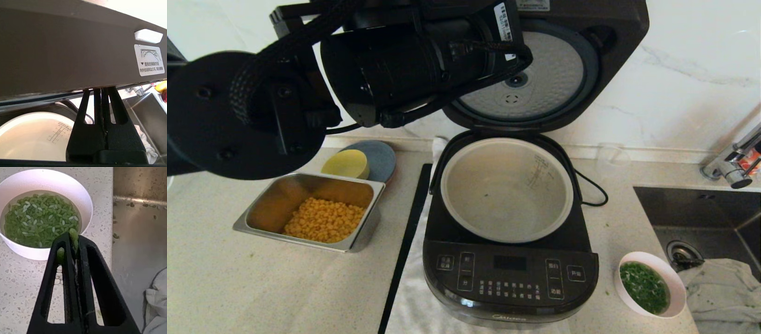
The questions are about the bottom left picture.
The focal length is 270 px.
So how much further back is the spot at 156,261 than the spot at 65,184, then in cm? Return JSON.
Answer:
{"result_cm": 25.5}
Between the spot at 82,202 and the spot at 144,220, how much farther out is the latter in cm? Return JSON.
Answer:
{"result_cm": 29.5}
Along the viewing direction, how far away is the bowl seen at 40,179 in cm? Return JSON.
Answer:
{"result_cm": 31.6}
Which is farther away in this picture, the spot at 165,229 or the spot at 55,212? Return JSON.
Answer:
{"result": "spot at 165,229"}
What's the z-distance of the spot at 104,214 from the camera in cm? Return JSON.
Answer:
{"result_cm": 36.6}
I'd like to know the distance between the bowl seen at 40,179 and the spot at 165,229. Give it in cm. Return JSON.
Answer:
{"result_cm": 37.5}
